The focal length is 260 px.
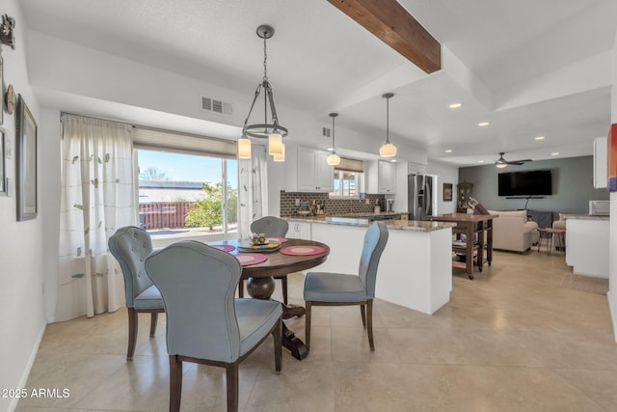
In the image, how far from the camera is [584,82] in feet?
8.96

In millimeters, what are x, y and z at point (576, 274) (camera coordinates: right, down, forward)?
(3948, 1010, 3850)

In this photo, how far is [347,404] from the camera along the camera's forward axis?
57.9 inches

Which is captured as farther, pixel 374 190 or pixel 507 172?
pixel 507 172

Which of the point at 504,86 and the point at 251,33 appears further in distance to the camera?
the point at 504,86

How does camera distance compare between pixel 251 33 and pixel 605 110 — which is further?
pixel 605 110

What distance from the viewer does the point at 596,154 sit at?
9.48ft

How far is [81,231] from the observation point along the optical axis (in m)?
2.62

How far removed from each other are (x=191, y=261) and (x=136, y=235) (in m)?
1.26

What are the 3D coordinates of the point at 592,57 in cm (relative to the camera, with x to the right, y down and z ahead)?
(292, -153, 268)

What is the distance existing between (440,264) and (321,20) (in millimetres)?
2509

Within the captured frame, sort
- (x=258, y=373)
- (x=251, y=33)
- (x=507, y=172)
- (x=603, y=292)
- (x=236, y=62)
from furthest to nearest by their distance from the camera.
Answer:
1. (x=507, y=172)
2. (x=603, y=292)
3. (x=236, y=62)
4. (x=251, y=33)
5. (x=258, y=373)

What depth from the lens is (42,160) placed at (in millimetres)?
2451

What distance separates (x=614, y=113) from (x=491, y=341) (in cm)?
226

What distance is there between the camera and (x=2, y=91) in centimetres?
135

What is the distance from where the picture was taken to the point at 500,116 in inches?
142

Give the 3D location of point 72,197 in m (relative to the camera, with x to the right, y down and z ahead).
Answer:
(-2.33, -0.09, 2.58)

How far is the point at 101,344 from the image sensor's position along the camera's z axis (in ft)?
6.91

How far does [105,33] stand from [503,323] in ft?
13.7

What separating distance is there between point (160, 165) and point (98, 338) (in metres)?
1.97

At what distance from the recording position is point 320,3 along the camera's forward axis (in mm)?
1855

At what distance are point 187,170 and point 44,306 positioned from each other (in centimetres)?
197

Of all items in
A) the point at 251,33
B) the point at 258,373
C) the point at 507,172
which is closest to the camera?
the point at 258,373
